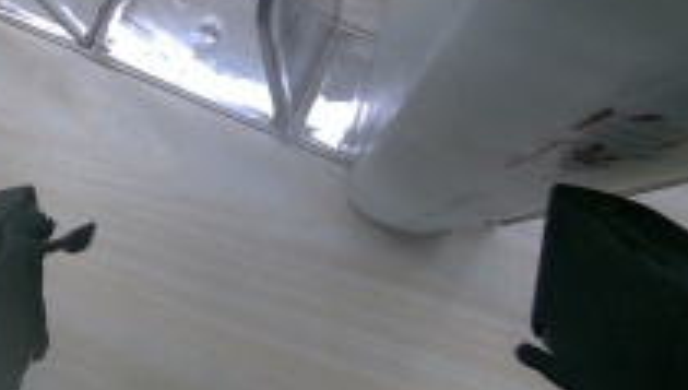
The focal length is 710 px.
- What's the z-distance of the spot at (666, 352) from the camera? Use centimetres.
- 8.0 cm
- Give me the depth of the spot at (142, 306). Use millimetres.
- 247 mm
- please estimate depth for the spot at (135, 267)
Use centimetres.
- 24.8 cm
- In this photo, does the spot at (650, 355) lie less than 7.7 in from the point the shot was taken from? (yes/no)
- Yes
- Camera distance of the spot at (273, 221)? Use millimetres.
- 250 mm
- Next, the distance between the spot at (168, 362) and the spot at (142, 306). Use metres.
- 0.022 m
